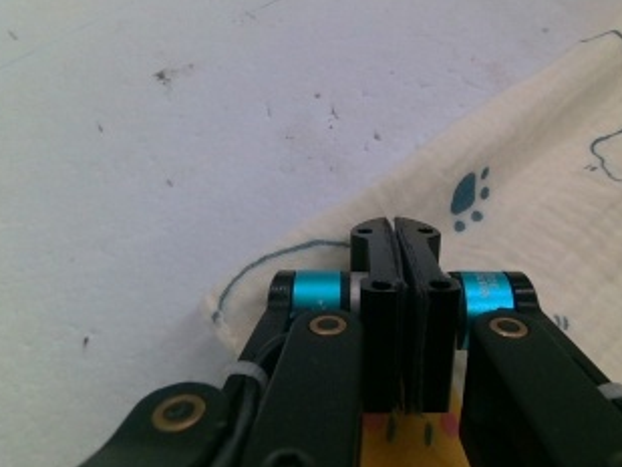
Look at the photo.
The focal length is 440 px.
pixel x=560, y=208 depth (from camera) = 4.2 in
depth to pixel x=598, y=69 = 5.8 in
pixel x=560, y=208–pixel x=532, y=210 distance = 0.3 in
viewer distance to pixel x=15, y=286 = 4.7 in
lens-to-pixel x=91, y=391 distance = 4.2 in
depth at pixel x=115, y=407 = 4.1 in
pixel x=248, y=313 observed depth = 4.2 in
